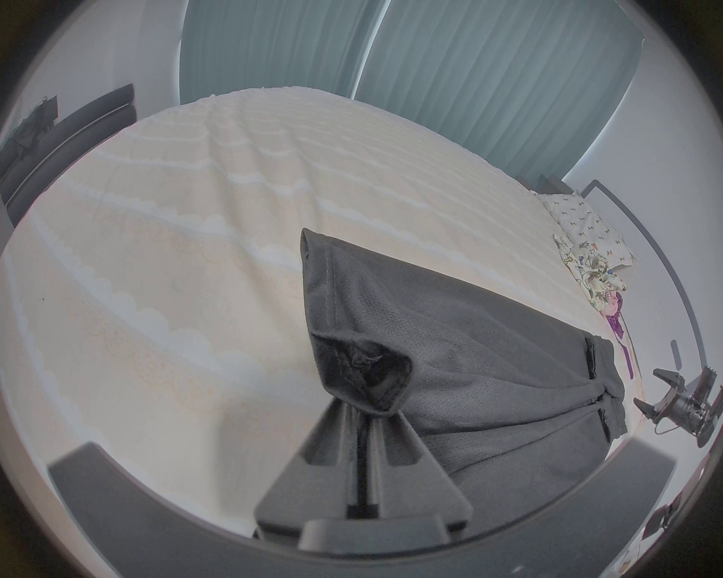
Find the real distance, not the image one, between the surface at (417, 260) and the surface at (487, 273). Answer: 3.8 inches
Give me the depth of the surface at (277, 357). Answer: 3.5 inches
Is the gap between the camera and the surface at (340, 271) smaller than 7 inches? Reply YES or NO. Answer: YES
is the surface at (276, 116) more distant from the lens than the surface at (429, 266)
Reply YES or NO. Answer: YES
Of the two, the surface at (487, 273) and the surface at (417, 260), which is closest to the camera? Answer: the surface at (417, 260)
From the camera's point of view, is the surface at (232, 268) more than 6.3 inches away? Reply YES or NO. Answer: NO
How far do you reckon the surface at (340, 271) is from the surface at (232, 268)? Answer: 2.6 inches
